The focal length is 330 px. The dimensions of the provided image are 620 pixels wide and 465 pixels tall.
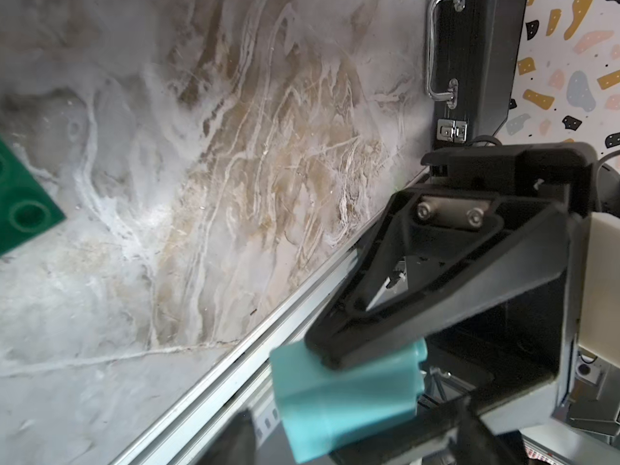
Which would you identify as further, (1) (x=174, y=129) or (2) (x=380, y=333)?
(1) (x=174, y=129)

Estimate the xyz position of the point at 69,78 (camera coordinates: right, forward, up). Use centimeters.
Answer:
(-10.5, 16.5, 6.4)

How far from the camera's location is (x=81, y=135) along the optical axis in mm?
173

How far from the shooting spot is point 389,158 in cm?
39.5

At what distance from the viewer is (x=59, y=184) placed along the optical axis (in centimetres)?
17.2

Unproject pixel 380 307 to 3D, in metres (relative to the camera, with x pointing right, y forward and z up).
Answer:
(0.021, 0.091, -0.021)

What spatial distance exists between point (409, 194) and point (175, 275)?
164mm

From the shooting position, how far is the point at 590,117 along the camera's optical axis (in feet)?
1.617

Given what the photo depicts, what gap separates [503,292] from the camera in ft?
0.291

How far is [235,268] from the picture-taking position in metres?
0.262

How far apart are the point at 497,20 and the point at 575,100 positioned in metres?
0.258

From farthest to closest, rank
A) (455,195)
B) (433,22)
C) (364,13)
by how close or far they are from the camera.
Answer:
(433,22) → (364,13) → (455,195)

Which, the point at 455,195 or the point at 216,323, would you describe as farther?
the point at 216,323

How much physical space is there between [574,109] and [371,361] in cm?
64.5

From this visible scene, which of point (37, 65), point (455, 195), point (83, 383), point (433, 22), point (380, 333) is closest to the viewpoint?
point (380, 333)

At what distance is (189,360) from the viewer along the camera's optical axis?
253mm

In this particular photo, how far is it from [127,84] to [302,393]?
0.557 feet

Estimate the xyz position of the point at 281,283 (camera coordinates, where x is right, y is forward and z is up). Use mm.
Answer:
(-24, 305, -44)

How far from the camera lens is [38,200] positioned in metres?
0.121

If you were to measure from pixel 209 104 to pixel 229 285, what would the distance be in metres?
0.122

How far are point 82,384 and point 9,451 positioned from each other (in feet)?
0.121

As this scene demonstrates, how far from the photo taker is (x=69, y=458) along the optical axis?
8.21 inches

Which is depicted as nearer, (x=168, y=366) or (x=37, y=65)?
(x=37, y=65)
